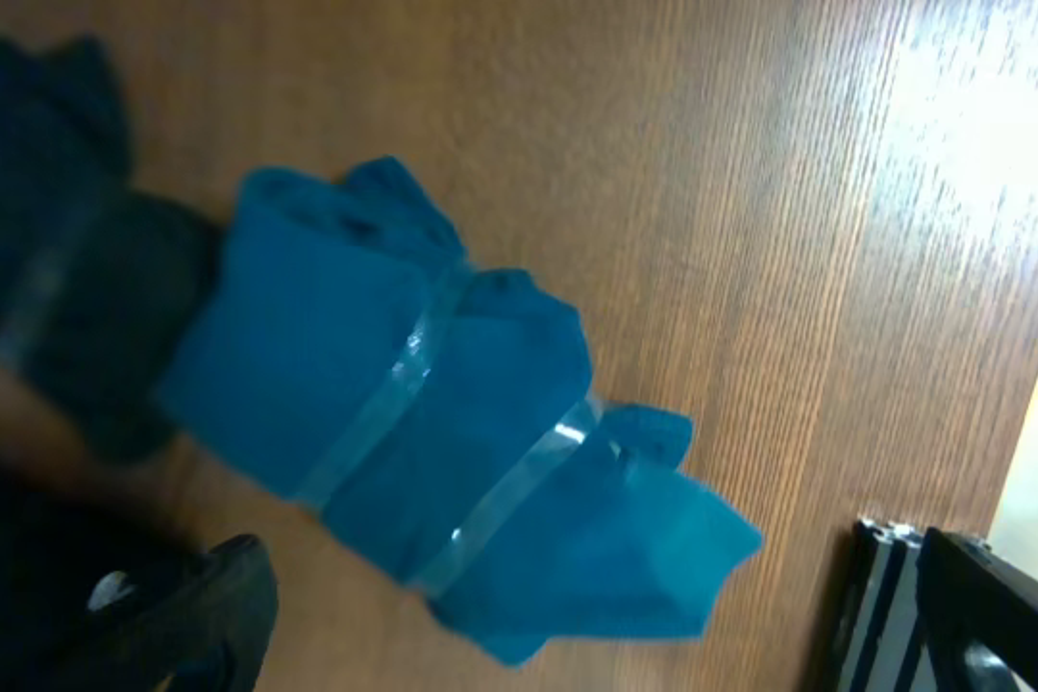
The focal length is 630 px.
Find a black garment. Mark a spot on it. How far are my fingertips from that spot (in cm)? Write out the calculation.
Where the fingertips would meet: at (569, 572), depth ~ 9.5 cm
Black garment: at (87, 252), depth ~ 27.1 cm
Forward = object depth - fingertip depth = 27.1 - 9.5 = 17.6 cm
Right of the fingertips ~ -21.2 cm
Down from the fingertips ~ -7.5 cm
Straight-line distance = sqrt(forward**2 + right**2 + down**2) = sqrt(17.6**2 + (-21.2)**2 + (-7.5)**2) = 28.6 cm
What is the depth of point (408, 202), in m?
0.27
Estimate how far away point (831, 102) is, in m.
0.26
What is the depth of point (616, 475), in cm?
24.8
